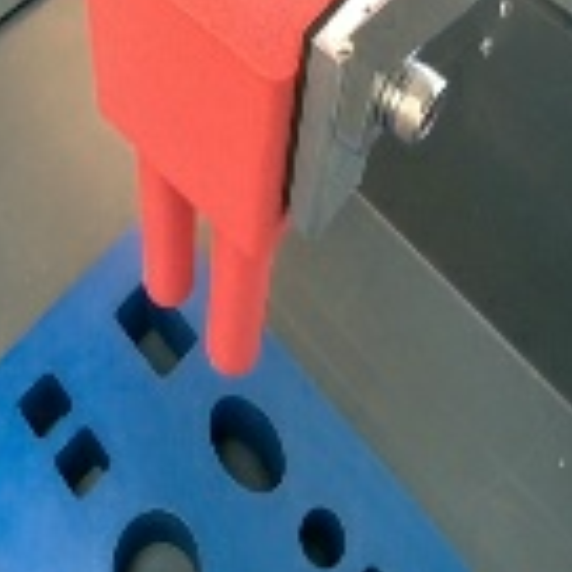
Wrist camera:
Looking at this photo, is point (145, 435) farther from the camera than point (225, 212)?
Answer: yes
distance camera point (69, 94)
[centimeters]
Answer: 48.2 cm
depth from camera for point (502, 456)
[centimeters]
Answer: 41.7 cm
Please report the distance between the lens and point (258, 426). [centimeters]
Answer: 36.8 cm
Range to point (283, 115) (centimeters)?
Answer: 11.4 cm
